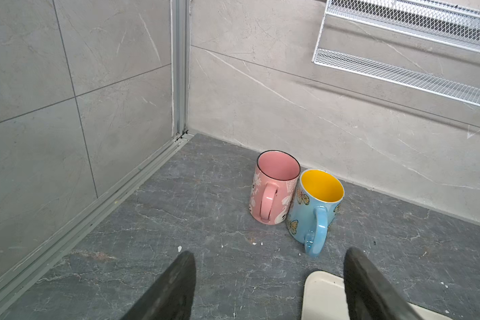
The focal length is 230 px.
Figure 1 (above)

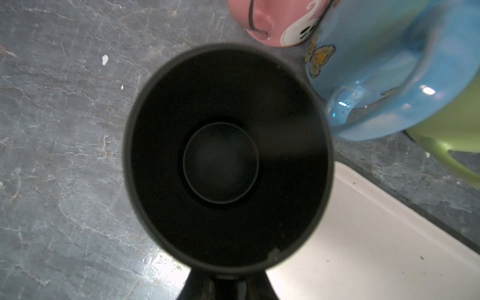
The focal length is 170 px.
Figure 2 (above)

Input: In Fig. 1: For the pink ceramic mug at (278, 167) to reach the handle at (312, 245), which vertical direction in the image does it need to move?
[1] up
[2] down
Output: 2
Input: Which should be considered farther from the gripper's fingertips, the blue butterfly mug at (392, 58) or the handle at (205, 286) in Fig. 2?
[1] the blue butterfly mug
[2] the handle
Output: 1
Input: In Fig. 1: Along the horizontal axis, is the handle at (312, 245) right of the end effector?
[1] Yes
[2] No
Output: 1
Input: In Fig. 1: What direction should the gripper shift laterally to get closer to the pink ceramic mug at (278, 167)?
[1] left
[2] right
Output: 2
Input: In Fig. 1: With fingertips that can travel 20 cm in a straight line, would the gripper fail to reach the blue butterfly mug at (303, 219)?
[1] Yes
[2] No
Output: 1
